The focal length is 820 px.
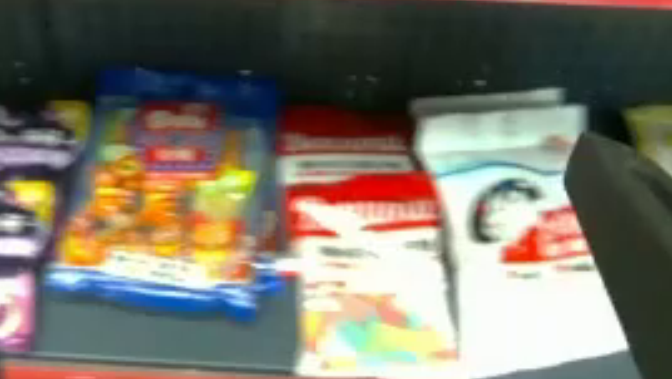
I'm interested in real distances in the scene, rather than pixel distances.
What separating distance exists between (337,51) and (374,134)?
3.24 inches

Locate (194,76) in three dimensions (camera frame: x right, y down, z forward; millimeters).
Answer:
(-132, -103, 747)

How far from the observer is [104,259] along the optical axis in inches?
24.34

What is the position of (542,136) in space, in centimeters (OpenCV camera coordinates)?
(17.1, -4.4, 73.5)

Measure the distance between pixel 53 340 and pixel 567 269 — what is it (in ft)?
1.317

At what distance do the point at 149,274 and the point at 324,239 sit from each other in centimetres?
14.0

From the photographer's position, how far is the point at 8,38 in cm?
70.9

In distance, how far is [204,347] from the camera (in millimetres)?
616

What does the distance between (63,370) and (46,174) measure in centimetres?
17.6

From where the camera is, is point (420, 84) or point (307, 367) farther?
point (420, 84)

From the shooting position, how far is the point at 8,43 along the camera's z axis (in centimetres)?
71.3

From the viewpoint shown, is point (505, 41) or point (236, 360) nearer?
point (236, 360)

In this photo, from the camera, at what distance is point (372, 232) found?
0.659 meters

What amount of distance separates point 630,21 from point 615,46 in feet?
0.086

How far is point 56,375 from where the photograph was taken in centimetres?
59.6

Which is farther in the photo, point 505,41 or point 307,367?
point 505,41

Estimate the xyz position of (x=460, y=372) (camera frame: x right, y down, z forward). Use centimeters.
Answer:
(9.0, 13.9, 64.2)

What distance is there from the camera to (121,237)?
632 millimetres

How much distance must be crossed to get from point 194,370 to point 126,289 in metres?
0.080

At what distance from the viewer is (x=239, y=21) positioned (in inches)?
28.23

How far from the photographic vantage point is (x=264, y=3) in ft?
2.325
